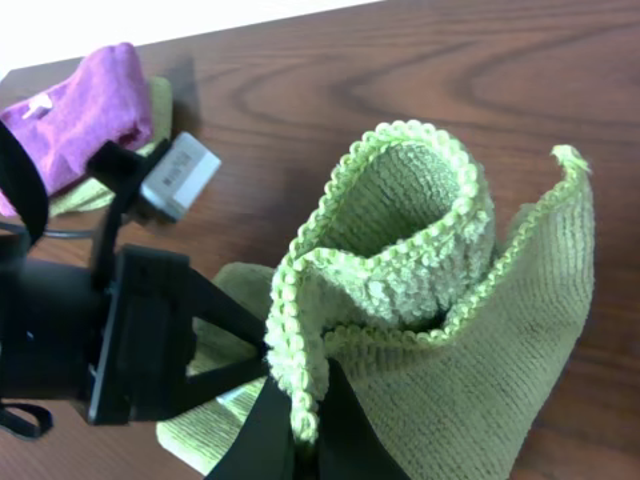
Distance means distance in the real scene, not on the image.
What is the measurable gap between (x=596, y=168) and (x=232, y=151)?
0.828ft

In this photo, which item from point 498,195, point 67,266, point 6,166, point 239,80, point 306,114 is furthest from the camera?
point 239,80

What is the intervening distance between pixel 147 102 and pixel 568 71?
0.33 meters

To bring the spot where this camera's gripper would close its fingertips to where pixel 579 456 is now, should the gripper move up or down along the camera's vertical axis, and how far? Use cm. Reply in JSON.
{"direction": "down", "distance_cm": 5.0}

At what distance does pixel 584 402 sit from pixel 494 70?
201mm

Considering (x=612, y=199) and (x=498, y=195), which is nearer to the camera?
(x=612, y=199)

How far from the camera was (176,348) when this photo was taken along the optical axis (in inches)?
6.98

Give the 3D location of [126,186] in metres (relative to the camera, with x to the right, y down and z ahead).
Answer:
(-0.087, -0.024, 0.190)

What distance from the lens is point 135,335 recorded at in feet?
0.52

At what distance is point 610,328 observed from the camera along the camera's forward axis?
187 millimetres

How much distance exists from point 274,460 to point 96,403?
0.11 m

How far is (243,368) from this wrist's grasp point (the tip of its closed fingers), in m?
0.12

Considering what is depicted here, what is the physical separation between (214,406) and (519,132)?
0.729 feet

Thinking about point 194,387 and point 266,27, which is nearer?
point 194,387

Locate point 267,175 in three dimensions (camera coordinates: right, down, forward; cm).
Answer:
(-4.0, -4.8, 32.3)

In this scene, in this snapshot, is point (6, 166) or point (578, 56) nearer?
point (6, 166)

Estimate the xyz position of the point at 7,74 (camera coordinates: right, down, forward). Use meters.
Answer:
(-0.571, -0.303, 0.755)

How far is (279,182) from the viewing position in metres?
0.31

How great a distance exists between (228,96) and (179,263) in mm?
266

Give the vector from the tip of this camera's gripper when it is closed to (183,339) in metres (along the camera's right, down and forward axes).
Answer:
(-0.053, 0.008, 0.086)

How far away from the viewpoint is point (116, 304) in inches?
6.07

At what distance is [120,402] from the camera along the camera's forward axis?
151mm

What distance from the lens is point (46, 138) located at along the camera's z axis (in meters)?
0.38

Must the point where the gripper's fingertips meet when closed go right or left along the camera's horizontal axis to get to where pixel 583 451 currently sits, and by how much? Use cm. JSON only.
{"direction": "right", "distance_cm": 10.7}

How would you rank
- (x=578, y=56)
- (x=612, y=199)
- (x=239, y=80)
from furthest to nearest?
1. (x=239, y=80)
2. (x=578, y=56)
3. (x=612, y=199)

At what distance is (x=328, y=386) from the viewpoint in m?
0.08

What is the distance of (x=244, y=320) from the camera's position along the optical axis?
21.2 centimetres
